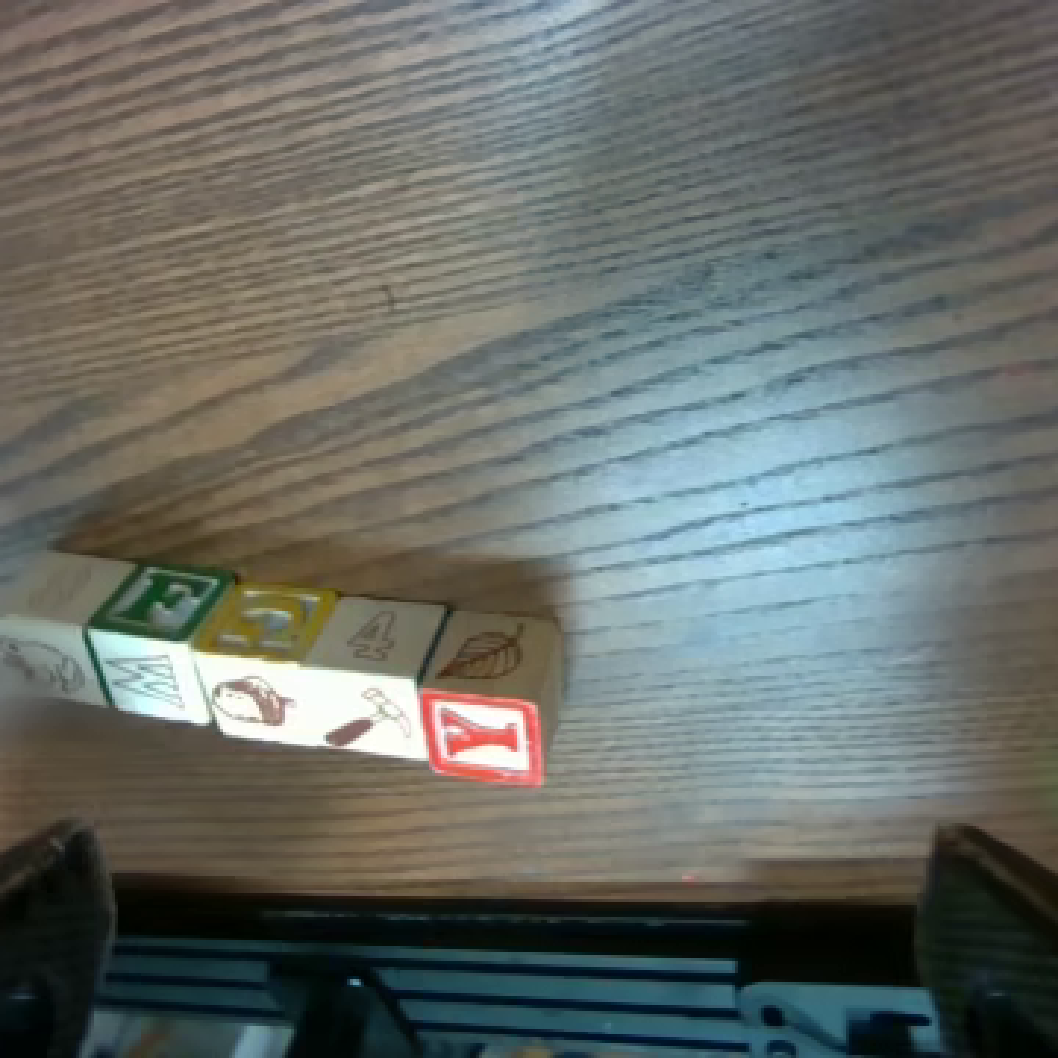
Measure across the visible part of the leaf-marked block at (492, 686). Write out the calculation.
Physical size: about 4.2 cm
Edge pixels: (483, 781), (500, 614)
Size in pixels = sqrt((500 - 483)^2 + (781 - 614)^2) = 168 px
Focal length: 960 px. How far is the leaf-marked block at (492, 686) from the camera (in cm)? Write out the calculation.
Depth = focal length * physical size / size in pixels = 960 * 4.2 / 168 = 24.0 cm
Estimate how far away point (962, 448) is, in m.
0.194
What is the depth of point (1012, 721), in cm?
23.2
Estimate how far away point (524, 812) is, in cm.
29.7
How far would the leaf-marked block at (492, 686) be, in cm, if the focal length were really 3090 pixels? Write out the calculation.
Depth = focal length * physical size / size in pixels = 3090 * 4.2 / 168 = 77.2 cm
